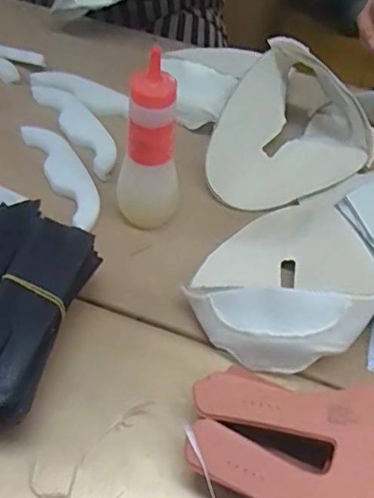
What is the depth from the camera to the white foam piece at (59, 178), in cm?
67.4
